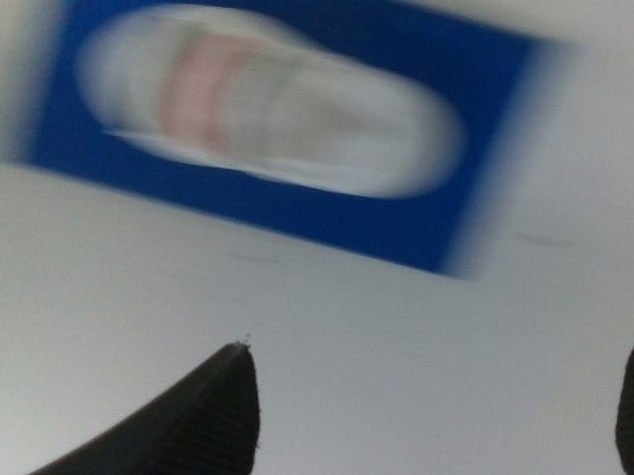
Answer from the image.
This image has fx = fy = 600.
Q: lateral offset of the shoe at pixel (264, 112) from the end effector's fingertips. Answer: Left 2.4 inches.
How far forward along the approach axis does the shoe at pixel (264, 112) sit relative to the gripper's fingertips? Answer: 5.5 inches.
